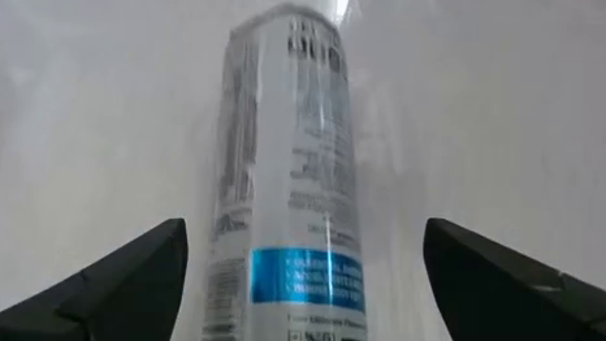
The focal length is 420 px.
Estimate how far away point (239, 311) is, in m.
0.124
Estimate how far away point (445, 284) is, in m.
0.097
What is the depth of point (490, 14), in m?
0.258
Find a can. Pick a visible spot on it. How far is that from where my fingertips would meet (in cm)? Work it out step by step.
Where the fingertips would meet: pixel (308, 241), depth ~ 10.9 cm
Can: pixel (284, 333), depth ~ 11.7 cm
Ahead = object depth - fingertip depth = 11.7 - 10.9 = 0.8 cm
Right of the fingertips ~ -0.6 cm
Down from the fingertips ~ 2.7 cm
Total distance = sqrt(ahead**2 + right**2 + down**2) = sqrt(0.8**2 + (-0.6)**2 + 2.7**2) = 2.9 cm
